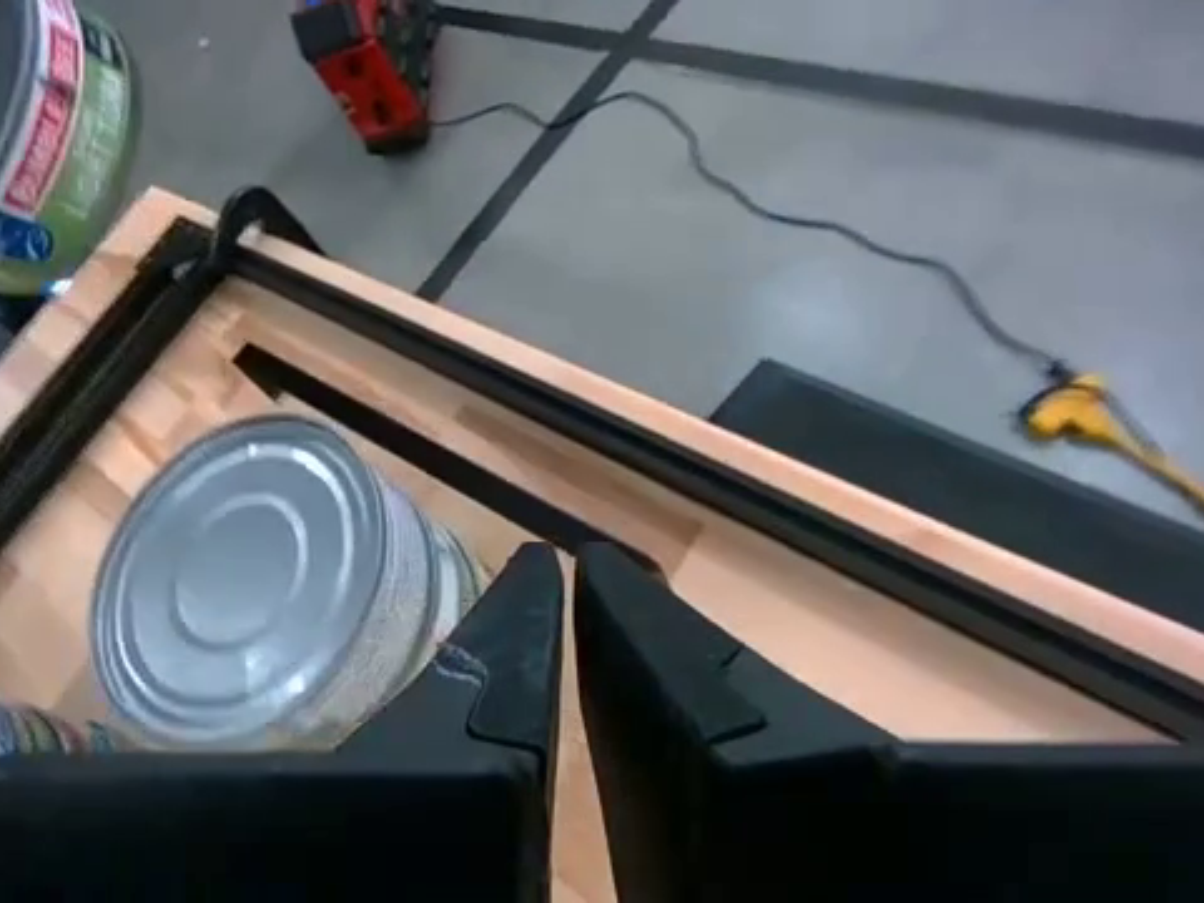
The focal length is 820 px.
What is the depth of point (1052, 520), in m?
0.684
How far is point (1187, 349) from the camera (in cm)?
116.7
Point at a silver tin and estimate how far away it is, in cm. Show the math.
Pixel: (269, 603)
Endpoints: (141, 729), (376, 475)
Size in the image = sqrt((376 - 141)**2 + (729 - 475)**2) = 346 px
True size ~ 8.2 cm
Distance = focal length * true size / size in the image = 820 * 8.2 / 346 = 19.4 cm
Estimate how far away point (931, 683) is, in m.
0.347
